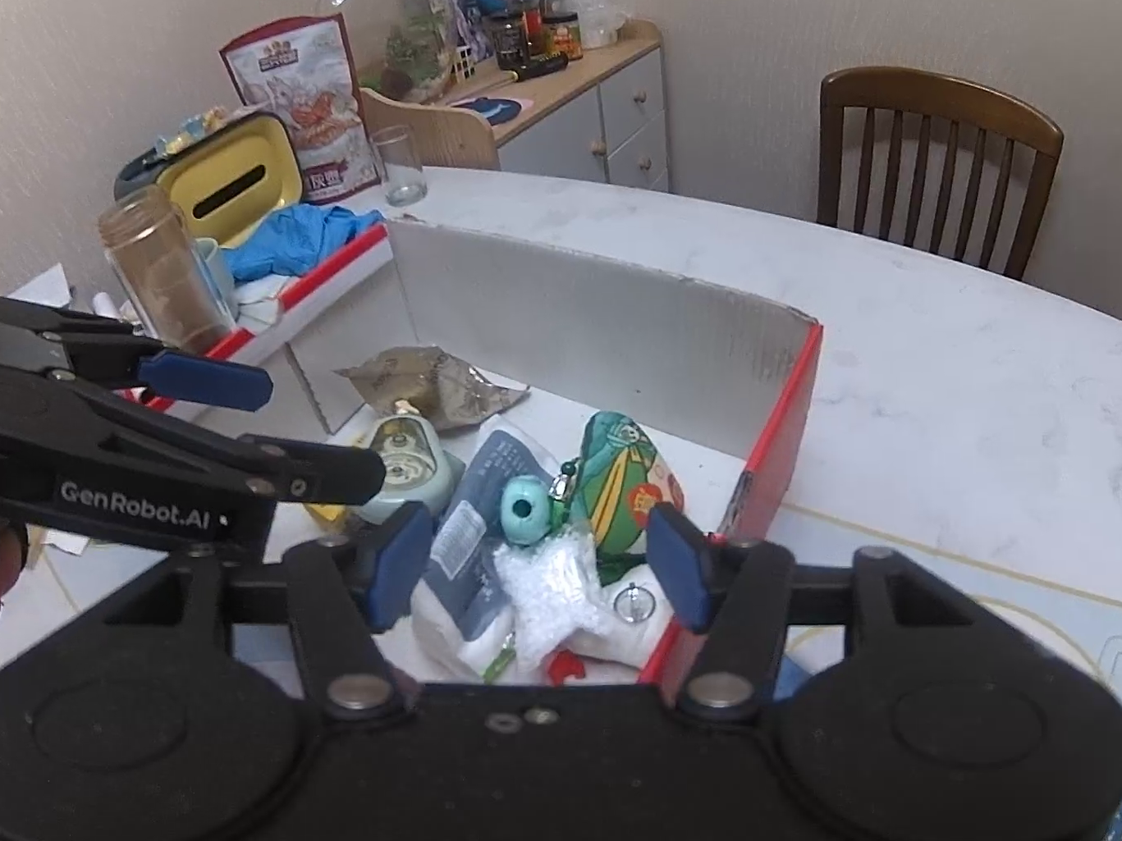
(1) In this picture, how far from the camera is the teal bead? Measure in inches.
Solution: 10.1 inches
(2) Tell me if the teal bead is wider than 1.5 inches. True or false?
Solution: false
